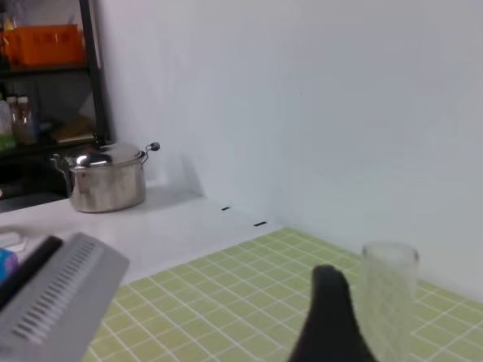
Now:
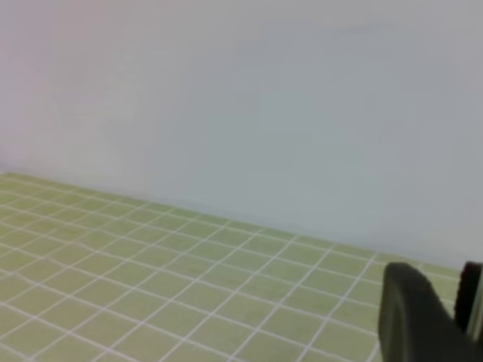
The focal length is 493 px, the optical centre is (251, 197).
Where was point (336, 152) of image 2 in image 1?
out of view
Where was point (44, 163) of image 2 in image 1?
[319, 226]
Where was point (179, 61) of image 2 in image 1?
[468, 172]
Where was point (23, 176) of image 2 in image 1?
[300, 232]
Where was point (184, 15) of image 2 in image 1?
[481, 138]
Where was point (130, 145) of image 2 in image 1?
[404, 228]
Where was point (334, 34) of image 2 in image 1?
out of view
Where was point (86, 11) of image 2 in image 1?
[387, 121]
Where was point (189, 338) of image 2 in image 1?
out of view
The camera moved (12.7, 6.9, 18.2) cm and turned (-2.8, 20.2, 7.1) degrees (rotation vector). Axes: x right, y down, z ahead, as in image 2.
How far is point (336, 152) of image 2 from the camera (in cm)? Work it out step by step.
Same point in image 1: out of view, so can't triangulate
Depth ~ 53.9 cm
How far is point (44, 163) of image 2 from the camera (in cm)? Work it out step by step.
Same point in image 1: (319, 226)
Lens distortion: small
Corrected for the turn = (319, 226) rotated by (2.8, -20.2, -7.1) degrees = (145, 204)
Parallax in x = 145 - 44 = 101 px
Pixels from centre = 145 - 251 = -106 px
Depth = (focal length * move right - pixels from centre * move ahead) / parallax = (493 * 12.7 - (-106) * 18.2) / 101 = (6261.1 - (-1929.2)) / 101 = 8190.3 / 101 = 81.1 cm
